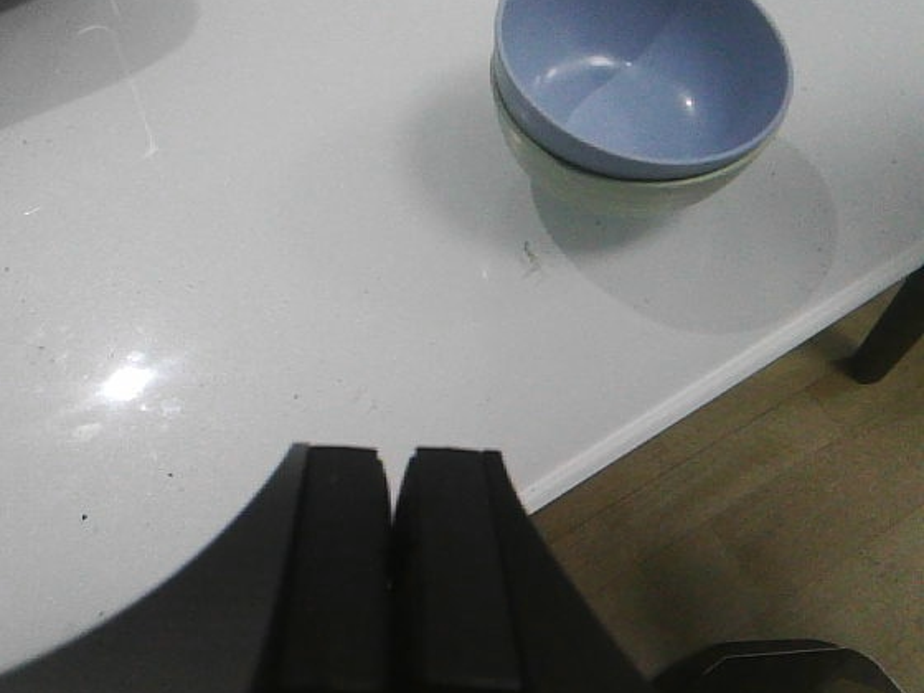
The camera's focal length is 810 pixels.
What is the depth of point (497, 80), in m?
0.36
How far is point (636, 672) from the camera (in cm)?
7.3
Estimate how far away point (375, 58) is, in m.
0.46
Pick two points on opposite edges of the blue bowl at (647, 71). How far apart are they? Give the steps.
Physical span ≈ 13.3 cm
Edge pixels: (494, 71), (791, 71)
Apparent span = 791 - 494 = 297 px
